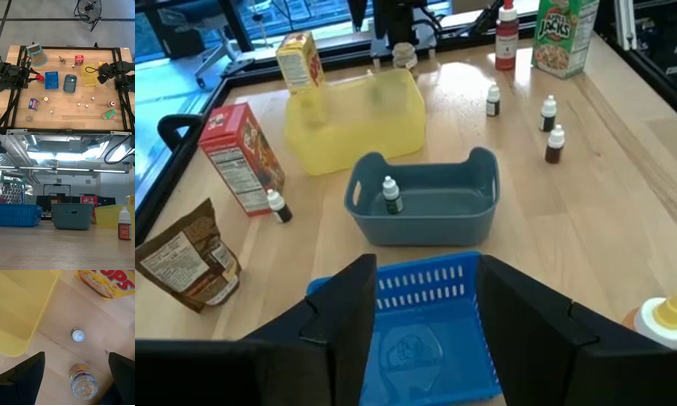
Which is closer to where the photo was taken from, the small bottle at (390, 195) or pixel (491, 63)?
A) pixel (491, 63)
B) the small bottle at (390, 195)
B)
What's the as-the-crow-flies distance from pixel (238, 318) to the small bottle at (390, 195)?
A) 3.8 inches
B) 8.1 inches
B)
Pixel (577, 115): less than 35 inches from camera?
A) No
B) Yes
B)
What's the camera depth reading for pixel (533, 341)?
A) 2.8 inches
B) 1.3 inches
A)
I need the actual distance from pixel (577, 115) to pixel (308, 145), not the on-screen one.
A) 14.6 inches
B) 21.6 inches
A)
Verify: pixel (308, 145) has smaller depth from the camera than pixel (238, 318).
A) No
B) Yes
A)
camera to pixel (269, 379) distance pls
A) 1.4 inches
B) 0.7 inches
C) 2.8 inches
A)
